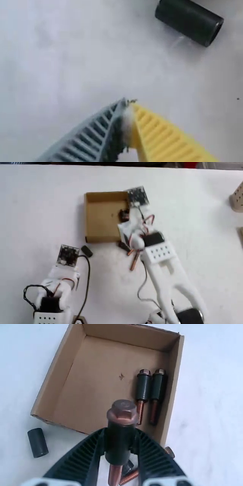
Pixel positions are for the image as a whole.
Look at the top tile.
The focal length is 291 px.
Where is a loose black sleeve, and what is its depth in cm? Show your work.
Pixel: (188, 18)
Edge pixels: (159, 1), (216, 34)
Apparent size = √((216 − 159)² + (34 − 1)²) = 66 px
Physical size ≈ 3.8 cm
Distance = focal length × physical size / apparent size = 291 × 3.8 / 66 = 16.8 cm
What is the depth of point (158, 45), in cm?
17.7
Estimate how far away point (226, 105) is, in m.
0.158
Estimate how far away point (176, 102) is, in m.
0.163
